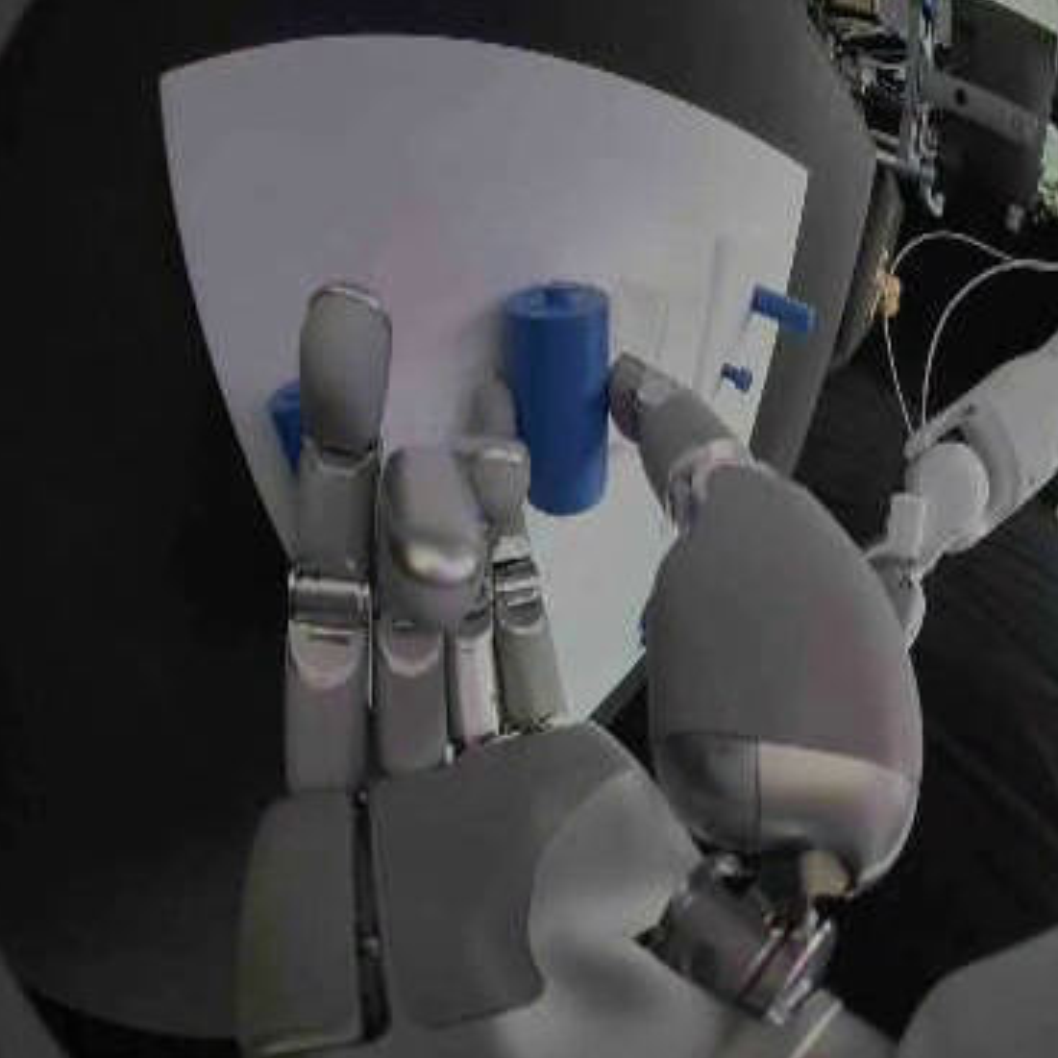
| true width of the blue cylinder at (560, 390) (cm) | 3.0 |
